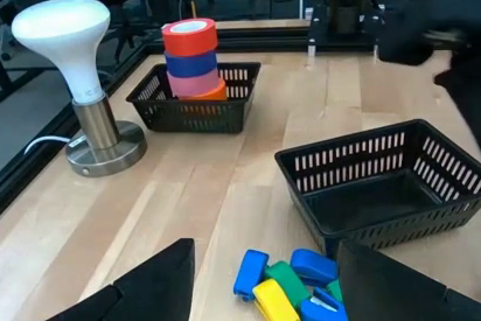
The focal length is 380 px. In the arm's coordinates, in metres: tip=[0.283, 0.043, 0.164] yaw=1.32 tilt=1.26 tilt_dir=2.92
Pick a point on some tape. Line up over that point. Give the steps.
Tape: at (193, 62)
Going straight down, the gripper lands: below the picture
Gap right in the picture ≈ -0.060 m
Gap up in the picture ≈ 0.368 m
Picture right, in the arm's axes = (cos(yaw), sin(yaw)) = (cos(1.32), sin(1.32)) = (0.248, 0.969)
Picture up, in the arm's axes = (-sin(yaw), cos(yaw)) = (-0.969, 0.248)
Move = gap right × picture right + gap up × picture up = -0.060 × (0.248, 0.969) + 0.368 × (-0.969, 0.248) = (-0.371, 0.033) m
Target = tip + move = (0.283, 0.043) + (-0.371, 0.033) = (-0.088, 0.076) m
Length of the move = √((-0.371)² + 0.033²) = 0.372 m
Already lined up (within 0.02 m)? 0.372 ≥ 0.02, so no
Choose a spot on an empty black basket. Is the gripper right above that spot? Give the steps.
Empty black basket: at (384, 192)
Going straight down, the gripper lands: below the picture
Gap right in the picture ≈ 0.131 m
Gap up in the picture ≈ 0.225 m
Picture right, in the arm's axes = (cos(yaw), sin(yaw)) = (cos(1.32), sin(1.32)) = (0.248, 0.969)
Picture up, in the arm's axes = (-sin(yaw), cos(yaw)) = (-0.969, 0.248)
Move = gap right × picture right + gap up × picture up = 0.131 × (0.248, 0.969) + 0.225 × (-0.969, 0.248) = (-0.186, 0.183) m
Target = tip + move = (0.283, 0.043) + (-0.186, 0.183) = (0.097, 0.226) m
Length of the move = √((-0.186)² + 0.183²) = 0.261 m
Lined up (within 0.02 m)? 0.261 ≥ 0.02, so no
